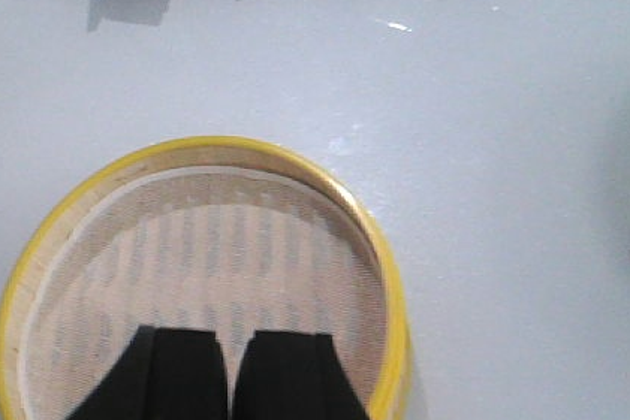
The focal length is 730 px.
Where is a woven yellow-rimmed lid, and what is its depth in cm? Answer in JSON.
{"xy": [220, 233], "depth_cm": 44.8}
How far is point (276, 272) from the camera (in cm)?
42.4
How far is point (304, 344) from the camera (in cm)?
11.1
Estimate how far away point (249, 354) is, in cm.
10.8
